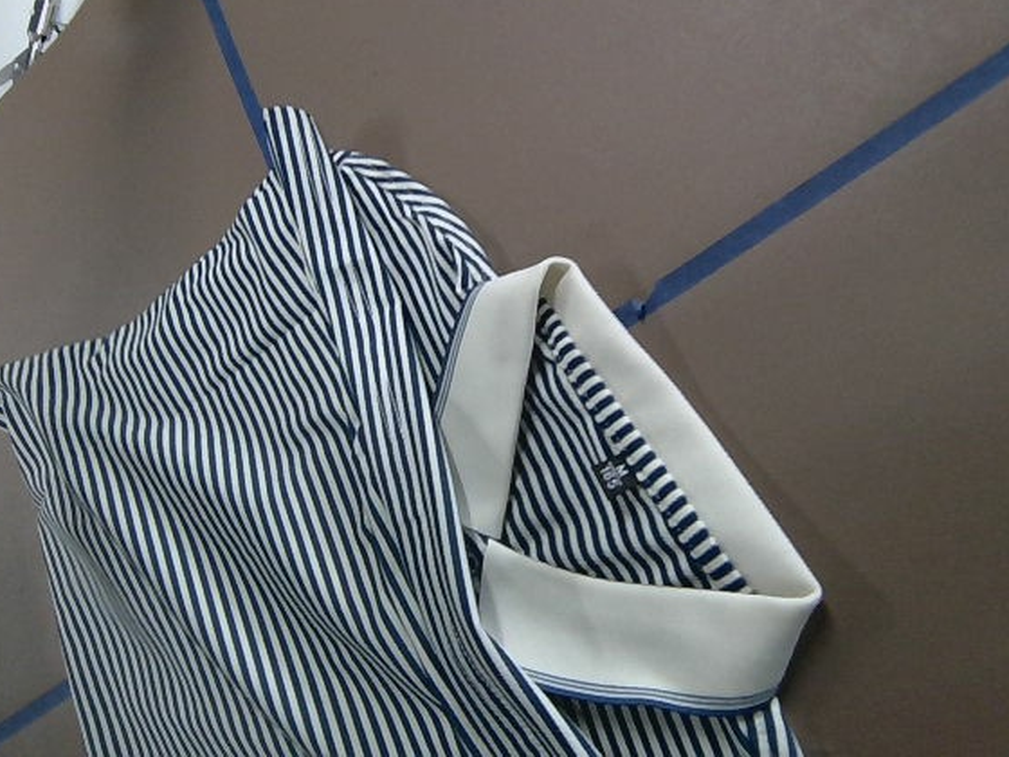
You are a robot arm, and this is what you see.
The range from the camera to the collar is 28.9 centimetres.
The collar is roughly 11.3 centimetres across.
